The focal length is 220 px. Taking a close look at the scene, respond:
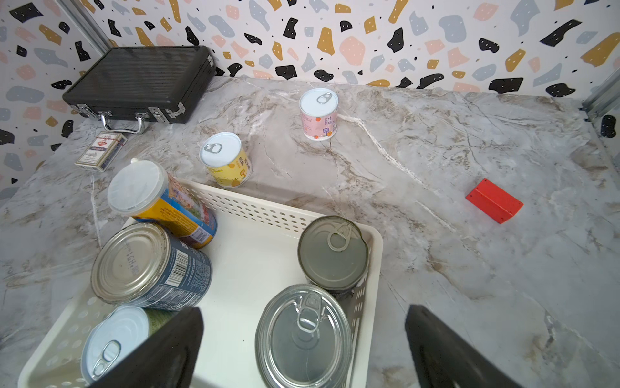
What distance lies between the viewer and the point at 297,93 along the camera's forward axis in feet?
1.739

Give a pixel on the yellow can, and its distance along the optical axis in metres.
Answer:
(228, 161), 0.367 metres

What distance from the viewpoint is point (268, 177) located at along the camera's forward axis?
41.8 cm

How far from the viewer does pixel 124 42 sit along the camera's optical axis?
2.009 feet

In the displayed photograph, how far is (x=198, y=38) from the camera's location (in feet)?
1.826

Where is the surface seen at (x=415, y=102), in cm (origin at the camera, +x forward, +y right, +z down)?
(47.5, 24.1, -18.3)

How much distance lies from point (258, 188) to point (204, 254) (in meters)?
0.137

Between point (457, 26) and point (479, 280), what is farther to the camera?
point (457, 26)

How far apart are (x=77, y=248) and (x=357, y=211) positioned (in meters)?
0.495

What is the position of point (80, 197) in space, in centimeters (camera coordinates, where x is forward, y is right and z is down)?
(43.9, -45.4, 1.0)

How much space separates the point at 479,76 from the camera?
0.471m

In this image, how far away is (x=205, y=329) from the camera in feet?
0.989

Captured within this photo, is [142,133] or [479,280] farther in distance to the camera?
[142,133]

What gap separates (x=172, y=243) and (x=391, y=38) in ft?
1.746

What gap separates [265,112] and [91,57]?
550mm

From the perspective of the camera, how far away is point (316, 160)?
1.399 feet

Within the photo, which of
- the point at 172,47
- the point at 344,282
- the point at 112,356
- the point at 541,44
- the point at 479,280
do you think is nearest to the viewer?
the point at 344,282

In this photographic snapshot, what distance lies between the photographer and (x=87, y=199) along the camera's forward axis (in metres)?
0.435
